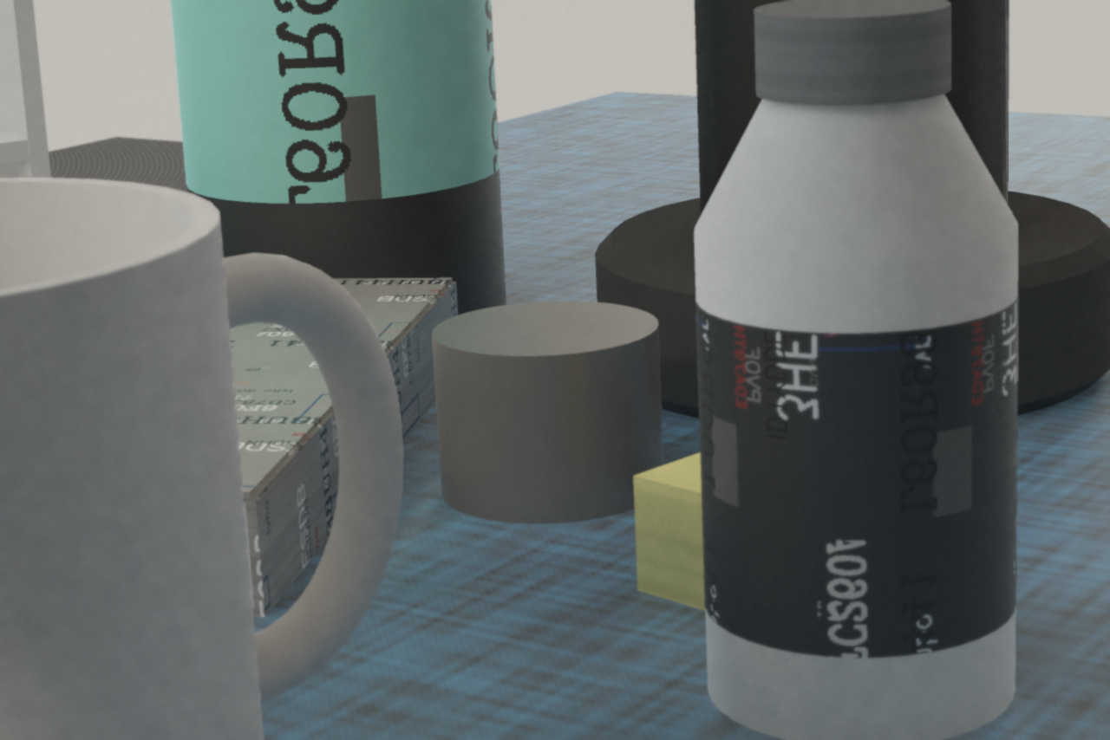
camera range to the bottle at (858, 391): 34.5 centimetres
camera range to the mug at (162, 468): 27.6 centimetres
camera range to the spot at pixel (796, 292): 34.3 centimetres
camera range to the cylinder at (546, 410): 46.5 centimetres
